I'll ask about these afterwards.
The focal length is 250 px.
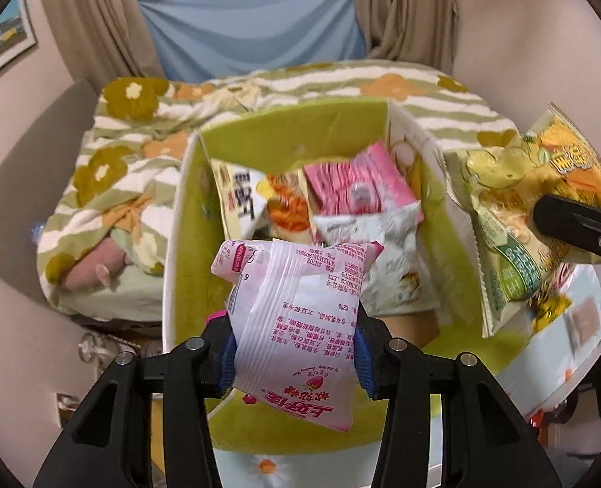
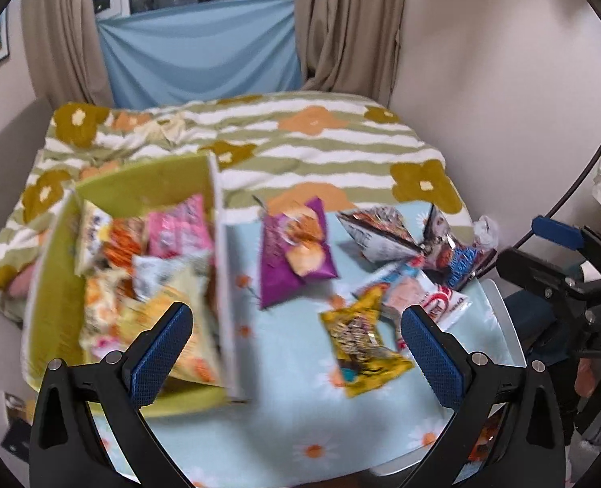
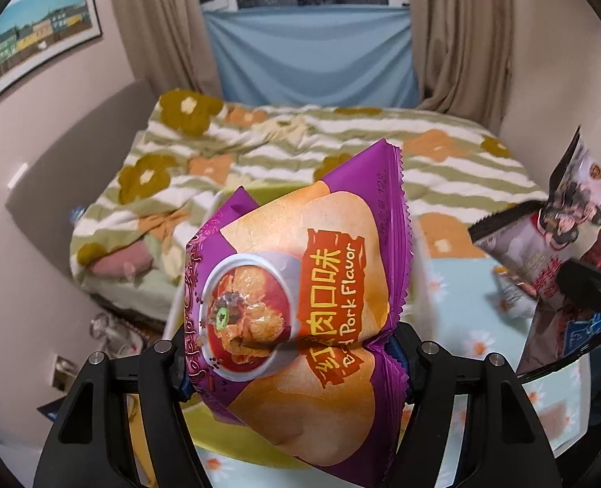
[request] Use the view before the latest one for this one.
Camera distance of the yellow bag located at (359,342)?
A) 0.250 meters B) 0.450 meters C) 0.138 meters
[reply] A)
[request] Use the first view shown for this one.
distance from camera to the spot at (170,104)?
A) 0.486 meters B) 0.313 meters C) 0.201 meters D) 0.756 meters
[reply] D)
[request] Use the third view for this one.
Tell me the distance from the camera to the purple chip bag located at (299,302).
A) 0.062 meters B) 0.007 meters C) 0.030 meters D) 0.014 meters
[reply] A)
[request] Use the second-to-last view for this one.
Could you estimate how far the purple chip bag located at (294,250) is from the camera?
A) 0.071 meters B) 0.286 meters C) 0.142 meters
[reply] B)
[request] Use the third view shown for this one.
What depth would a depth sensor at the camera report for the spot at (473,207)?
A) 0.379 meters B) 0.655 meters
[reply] B)
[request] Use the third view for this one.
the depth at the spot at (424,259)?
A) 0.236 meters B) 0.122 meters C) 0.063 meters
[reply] A)
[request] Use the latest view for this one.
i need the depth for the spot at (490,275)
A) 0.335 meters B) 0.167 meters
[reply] A)
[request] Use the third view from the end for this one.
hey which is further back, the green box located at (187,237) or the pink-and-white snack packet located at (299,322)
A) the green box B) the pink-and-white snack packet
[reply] A)
